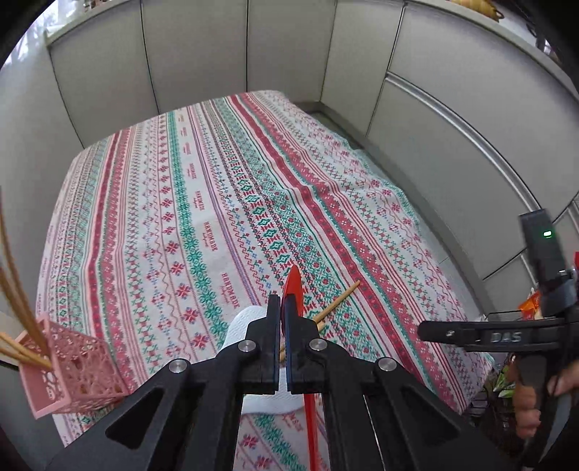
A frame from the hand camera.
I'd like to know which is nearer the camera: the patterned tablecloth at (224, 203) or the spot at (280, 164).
the patterned tablecloth at (224, 203)
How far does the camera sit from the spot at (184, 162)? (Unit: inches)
about 13.2 inches
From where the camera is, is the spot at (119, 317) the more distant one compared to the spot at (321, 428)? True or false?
true
